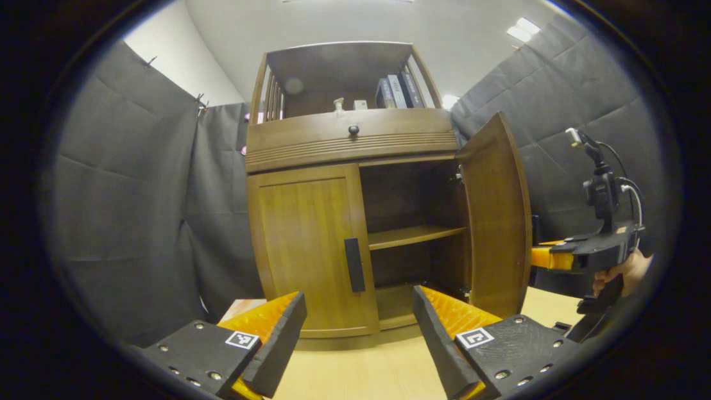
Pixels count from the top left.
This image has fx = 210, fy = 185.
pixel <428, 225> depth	0.773 meters
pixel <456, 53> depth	1.553 meters
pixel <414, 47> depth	0.641 meters
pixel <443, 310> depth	0.106 meters
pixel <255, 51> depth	1.471 meters
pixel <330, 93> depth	0.959 meters
